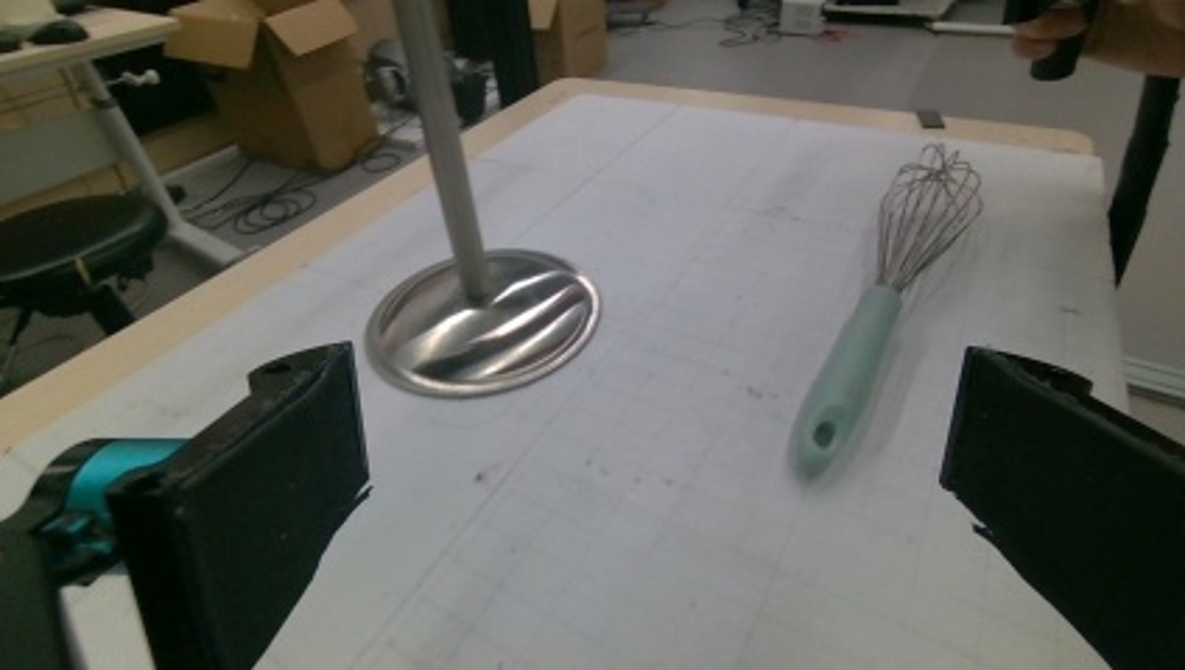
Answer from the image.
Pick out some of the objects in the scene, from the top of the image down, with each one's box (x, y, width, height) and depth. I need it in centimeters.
1. cardboard box: [165, 0, 212, 170], 184.7 cm
2. metal paper towel holder: [366, 0, 235, 396], 36.8 cm
3. white desk: [0, 8, 240, 257], 119.6 cm
4. white desk: [0, 81, 1124, 589], 27.0 cm
5. green handled whisk: [791, 145, 190, 332], 45.8 cm
6. black stool: [0, 195, 168, 148], 90.6 cm

